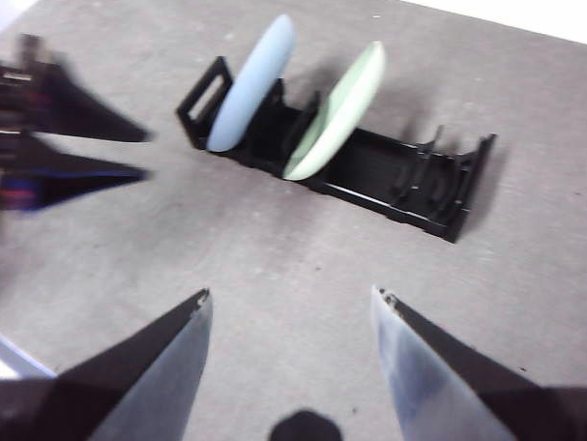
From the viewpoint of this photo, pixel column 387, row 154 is sixty-one centimetres away.
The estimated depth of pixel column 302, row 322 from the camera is fifty-two centimetres.
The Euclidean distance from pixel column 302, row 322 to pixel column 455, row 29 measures fifty-five centimetres.
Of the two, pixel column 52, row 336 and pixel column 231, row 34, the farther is pixel column 231, row 34.
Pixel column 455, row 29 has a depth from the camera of seventy-three centimetres.
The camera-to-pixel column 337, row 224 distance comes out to fifty-eight centimetres.
